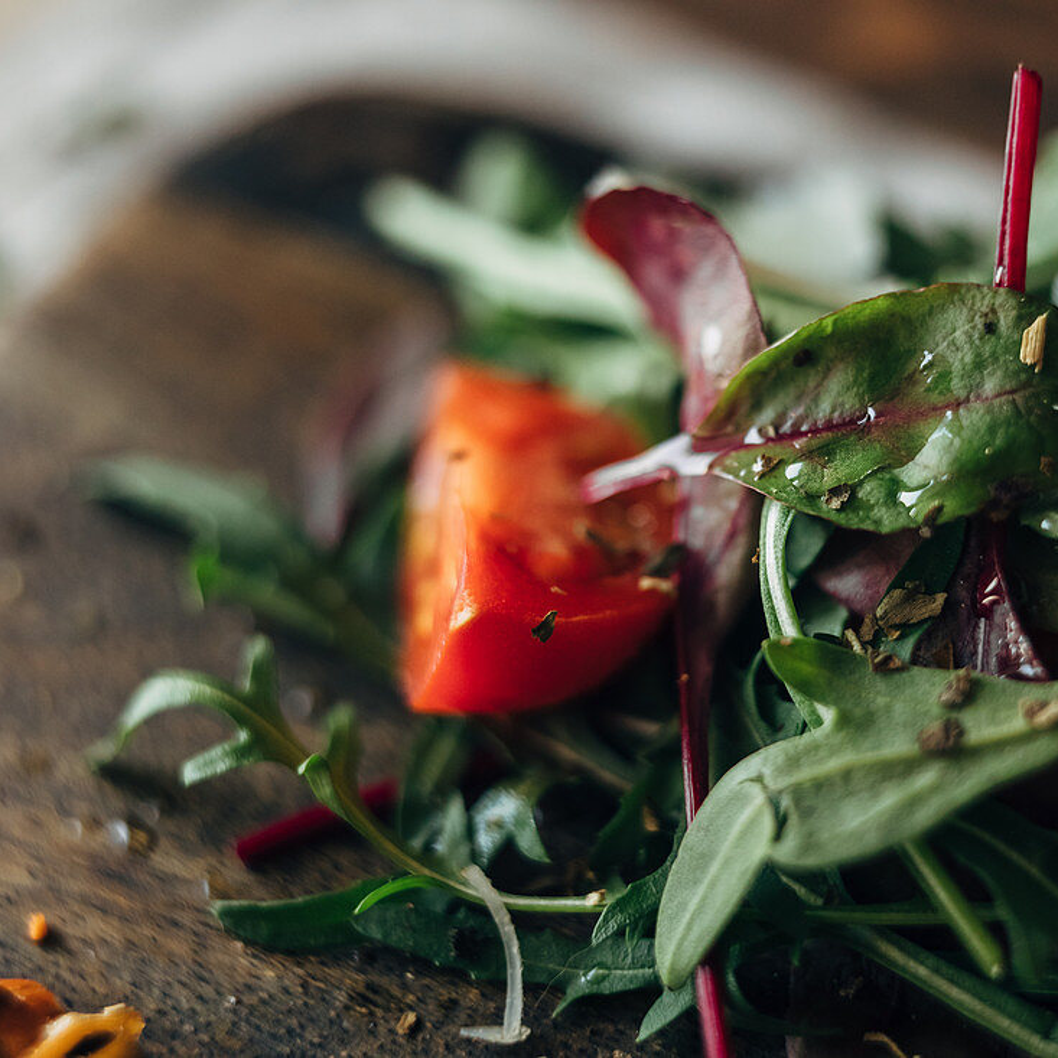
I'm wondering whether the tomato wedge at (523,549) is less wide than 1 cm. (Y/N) N
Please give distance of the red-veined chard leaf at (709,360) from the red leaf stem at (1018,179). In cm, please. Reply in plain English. In the real scene, the red-veined chard leaf at (709,360) and the red leaf stem at (1018,179) are separated by 3 cm, point to point.
